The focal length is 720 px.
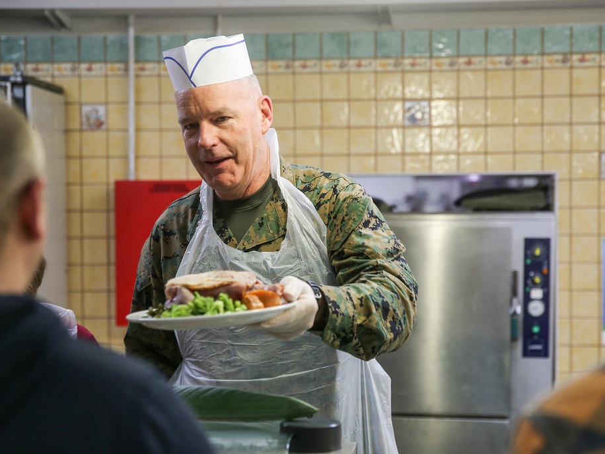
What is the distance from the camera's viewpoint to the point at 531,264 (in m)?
3.41

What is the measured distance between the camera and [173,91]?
4.00 m

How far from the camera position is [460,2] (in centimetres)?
362

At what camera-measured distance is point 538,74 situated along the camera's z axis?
3.87 metres

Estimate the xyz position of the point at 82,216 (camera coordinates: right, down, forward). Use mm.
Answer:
(-1239, -58, 4032)

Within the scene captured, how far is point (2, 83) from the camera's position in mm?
3523

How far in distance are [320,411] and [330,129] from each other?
2.41 meters

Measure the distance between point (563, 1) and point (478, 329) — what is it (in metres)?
1.74

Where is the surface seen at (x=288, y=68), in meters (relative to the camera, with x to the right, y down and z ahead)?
(-0.08, -0.87, 3.96)

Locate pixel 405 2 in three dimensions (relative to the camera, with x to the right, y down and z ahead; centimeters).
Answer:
(51, -112, 357)

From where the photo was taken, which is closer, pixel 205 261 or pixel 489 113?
pixel 205 261

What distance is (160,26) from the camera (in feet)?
13.2

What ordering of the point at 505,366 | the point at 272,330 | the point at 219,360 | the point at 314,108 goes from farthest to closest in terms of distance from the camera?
the point at 314,108 > the point at 505,366 > the point at 219,360 > the point at 272,330

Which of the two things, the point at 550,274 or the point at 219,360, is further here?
the point at 550,274

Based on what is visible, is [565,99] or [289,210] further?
[565,99]

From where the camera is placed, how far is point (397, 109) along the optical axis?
3.91 meters

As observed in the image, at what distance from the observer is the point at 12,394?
658 mm

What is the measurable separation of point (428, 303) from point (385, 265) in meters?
1.78

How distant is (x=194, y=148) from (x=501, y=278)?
2.02 m

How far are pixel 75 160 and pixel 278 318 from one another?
9.78 feet

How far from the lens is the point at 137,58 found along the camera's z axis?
402cm

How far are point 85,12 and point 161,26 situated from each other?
1.35 ft

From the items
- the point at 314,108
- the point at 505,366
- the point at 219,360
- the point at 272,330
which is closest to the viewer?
the point at 272,330
